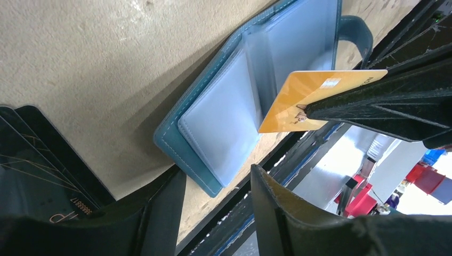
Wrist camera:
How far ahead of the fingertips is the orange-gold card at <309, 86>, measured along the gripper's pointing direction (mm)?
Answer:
around 22 mm
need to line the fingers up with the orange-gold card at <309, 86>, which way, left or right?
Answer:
right
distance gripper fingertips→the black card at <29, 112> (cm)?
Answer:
around 9.7 cm
